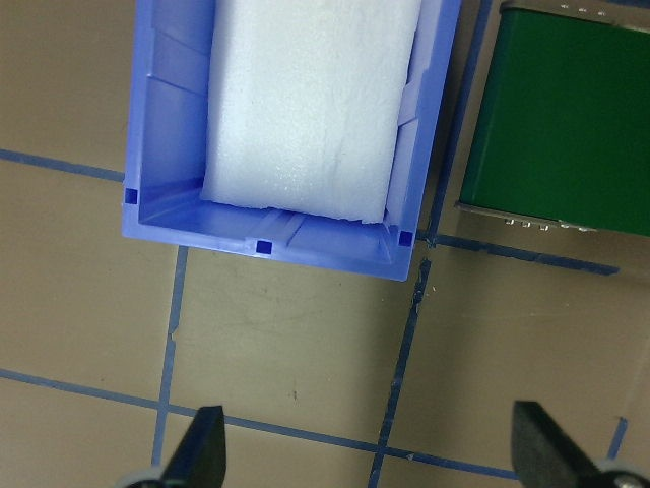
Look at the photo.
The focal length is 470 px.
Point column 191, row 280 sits 18.9 inches from the camera.
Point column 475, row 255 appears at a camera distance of 18.2 inches.
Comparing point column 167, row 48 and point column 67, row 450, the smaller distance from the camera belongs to point column 167, row 48.
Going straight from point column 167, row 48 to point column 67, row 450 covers 18.0 inches.
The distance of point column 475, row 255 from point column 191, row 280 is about 11.3 inches.
